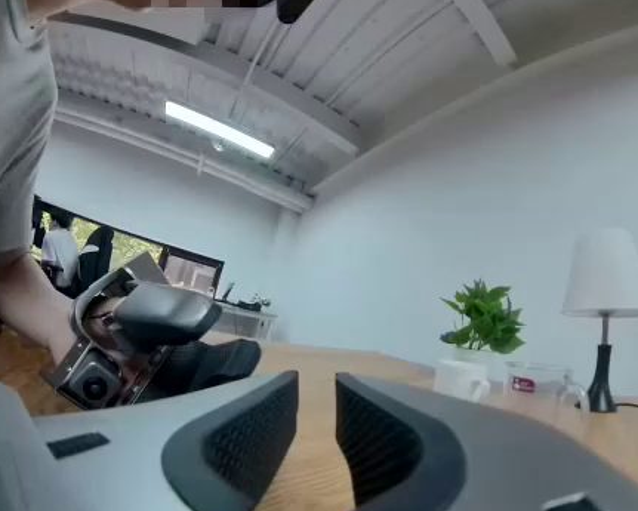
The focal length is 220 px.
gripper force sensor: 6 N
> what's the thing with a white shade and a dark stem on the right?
that's a table lamp.
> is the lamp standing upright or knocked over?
it's standing upright.
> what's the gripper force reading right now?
the gripper force reads 6 N.
> How far does the mug at column 464, row 378 sit from the spot at pixel column 356, row 216?
About 2.14m
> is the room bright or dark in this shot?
it's fairly bright, with pale walls and a lit ceiling light.
